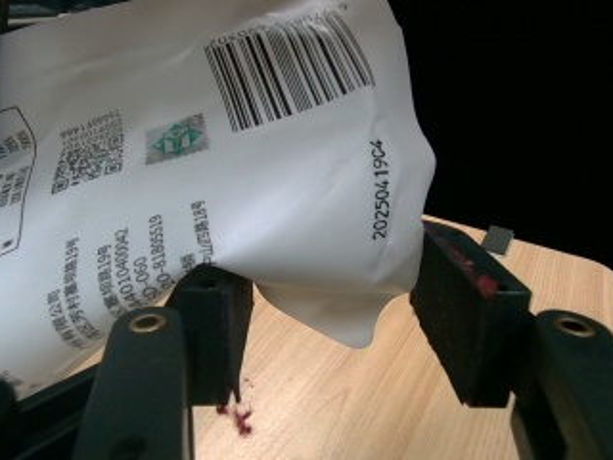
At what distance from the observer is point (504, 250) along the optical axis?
35.4 centimetres

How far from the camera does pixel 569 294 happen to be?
1.017 feet

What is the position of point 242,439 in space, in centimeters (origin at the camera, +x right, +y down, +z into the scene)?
(-3.3, 10.7, 20.9)

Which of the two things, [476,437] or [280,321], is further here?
[280,321]

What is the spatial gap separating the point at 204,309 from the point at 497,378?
0.052m

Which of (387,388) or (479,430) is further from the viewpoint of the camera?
(387,388)

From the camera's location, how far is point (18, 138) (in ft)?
0.264

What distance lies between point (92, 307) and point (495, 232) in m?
0.365

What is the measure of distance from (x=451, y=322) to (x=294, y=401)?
172 mm

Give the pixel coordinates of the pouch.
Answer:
[177,161]

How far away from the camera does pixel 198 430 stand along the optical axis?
0.214 metres

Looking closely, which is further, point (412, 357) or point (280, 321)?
point (280, 321)

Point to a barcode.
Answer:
(290, 66)

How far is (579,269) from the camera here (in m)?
0.335

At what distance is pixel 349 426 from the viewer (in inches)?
8.56

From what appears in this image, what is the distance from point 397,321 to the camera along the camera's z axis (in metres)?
0.284

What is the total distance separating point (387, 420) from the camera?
0.724ft

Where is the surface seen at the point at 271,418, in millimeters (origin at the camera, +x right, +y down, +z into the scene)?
(-19, 100, 220)

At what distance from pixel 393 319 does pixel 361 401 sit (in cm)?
7.2
